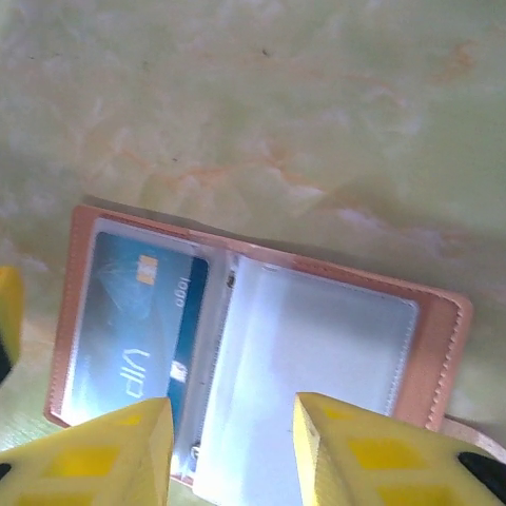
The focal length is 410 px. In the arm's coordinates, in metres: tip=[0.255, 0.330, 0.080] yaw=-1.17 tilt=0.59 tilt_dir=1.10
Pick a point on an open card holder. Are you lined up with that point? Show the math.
Open card holder: pixel (316, 348)
Going straight down, the gripper lands at: (299, 353)
Offset right in the picture ≈ 0.006 m
Offset up in the picture ≈ 0.002 m
Picture right, in the arm's axes = (cos(yaw), sin(yaw)) = (cos(-1.17), sin(-1.17)) = (0.390, -0.921)
Picture up, in the arm's axes = (-sin(yaw), cos(yaw)) = (0.921, 0.390)
Move = offset right × picture right + offset up × picture up = 0.006 × (0.390, -0.921) + 0.002 × (0.921, 0.390) = (0.004, -0.005) m
New position = tip + move = (0.255, 0.330) + (0.004, -0.005) = (0.259, 0.325) m
Length of the move = √(0.004² + (-0.005)²) = 0.006 m
Lined up (within 0.02 m)? 0.006 < 0.02, so yes
